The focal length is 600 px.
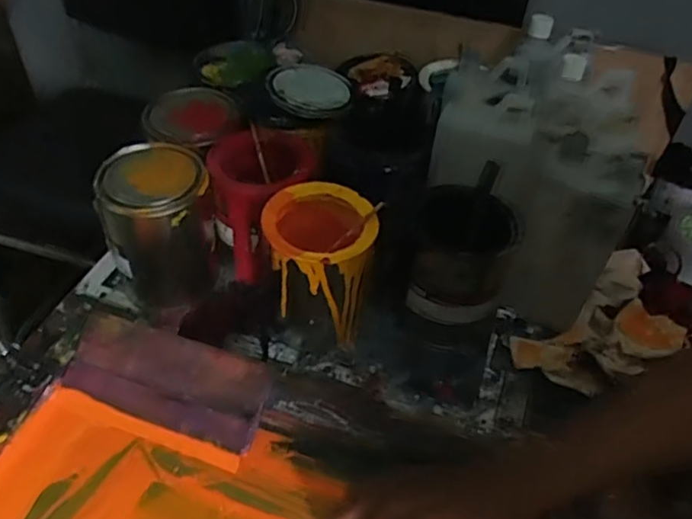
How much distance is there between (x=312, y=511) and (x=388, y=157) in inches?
13.94

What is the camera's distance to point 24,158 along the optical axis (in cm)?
109.7

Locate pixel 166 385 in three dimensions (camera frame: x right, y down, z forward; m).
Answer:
(-0.161, 0.113, 0.542)

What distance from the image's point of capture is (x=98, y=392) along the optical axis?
549mm

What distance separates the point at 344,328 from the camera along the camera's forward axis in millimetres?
616

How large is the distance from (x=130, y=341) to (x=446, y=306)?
30.4 centimetres

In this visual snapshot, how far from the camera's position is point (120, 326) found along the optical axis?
56.3 cm

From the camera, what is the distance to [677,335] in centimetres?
61.0

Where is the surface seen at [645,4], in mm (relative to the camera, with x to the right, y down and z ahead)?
(443, -378, 892)

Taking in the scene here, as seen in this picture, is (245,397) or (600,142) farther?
(600,142)

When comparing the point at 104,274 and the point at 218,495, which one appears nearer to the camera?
the point at 218,495

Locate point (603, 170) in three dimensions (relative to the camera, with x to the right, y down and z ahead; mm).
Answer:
(236, -82, 553)

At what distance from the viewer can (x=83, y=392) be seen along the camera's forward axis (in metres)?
0.553

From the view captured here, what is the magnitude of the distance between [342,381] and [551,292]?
9.76 inches

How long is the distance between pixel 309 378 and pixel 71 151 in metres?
0.772

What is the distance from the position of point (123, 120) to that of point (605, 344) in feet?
3.079

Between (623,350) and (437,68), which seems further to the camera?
(437,68)

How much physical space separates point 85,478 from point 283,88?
17.01 inches

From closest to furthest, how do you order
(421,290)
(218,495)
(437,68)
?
(218,495), (421,290), (437,68)

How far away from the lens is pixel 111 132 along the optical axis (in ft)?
3.733

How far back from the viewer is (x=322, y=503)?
49.5 cm

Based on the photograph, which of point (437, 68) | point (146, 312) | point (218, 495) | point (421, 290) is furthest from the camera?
point (437, 68)

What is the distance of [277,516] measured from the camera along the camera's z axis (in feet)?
1.613
